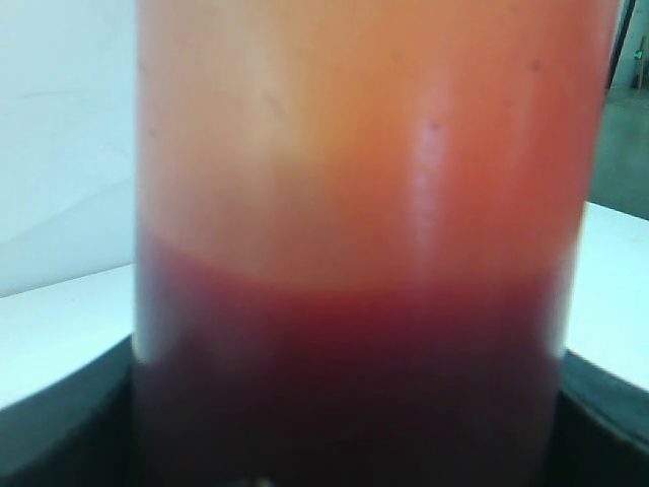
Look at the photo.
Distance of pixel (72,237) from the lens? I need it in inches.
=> That's 16.6 inches.
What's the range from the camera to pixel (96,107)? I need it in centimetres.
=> Close to 39.1 centimetres.
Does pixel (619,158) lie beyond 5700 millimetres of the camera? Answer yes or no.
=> no
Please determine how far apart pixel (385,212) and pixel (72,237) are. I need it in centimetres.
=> The distance is about 42.1 centimetres.
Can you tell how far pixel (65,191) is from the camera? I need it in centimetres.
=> Its depth is about 40.2 centimetres.
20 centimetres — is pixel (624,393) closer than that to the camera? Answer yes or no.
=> yes
